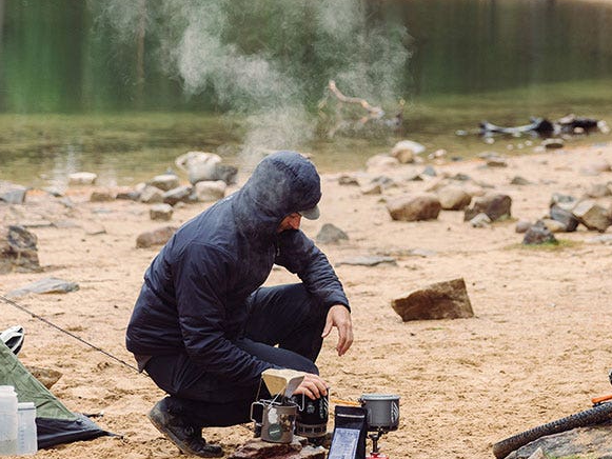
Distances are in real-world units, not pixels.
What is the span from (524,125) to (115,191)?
905 centimetres

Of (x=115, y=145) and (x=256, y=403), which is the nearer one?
(x=256, y=403)

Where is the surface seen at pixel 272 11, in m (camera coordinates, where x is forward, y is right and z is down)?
(32.82, -0.92, -6.00)

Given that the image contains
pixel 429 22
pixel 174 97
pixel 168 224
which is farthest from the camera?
pixel 429 22

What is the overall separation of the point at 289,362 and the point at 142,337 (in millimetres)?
610

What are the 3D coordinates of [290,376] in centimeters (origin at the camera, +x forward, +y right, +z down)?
(453, -6, 56)

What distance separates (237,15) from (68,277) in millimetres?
23167

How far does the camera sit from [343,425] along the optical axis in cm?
470

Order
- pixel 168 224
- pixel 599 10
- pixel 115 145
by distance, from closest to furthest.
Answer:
pixel 168 224, pixel 115 145, pixel 599 10

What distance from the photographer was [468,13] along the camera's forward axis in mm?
44106

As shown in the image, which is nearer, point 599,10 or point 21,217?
point 21,217

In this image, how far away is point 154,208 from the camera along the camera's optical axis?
12255 mm

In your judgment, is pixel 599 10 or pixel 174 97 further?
pixel 599 10

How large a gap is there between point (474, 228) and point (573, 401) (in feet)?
19.5

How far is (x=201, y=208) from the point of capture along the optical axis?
1283 cm

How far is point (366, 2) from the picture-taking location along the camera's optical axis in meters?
43.7

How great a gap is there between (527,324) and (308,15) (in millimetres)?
27616

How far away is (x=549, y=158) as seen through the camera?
55.5 ft

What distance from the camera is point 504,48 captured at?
33350 millimetres

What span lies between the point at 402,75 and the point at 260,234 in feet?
75.3

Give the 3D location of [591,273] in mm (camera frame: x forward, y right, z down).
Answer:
(8772, 2120, 324)

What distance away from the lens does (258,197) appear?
471cm

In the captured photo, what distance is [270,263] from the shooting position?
490 cm
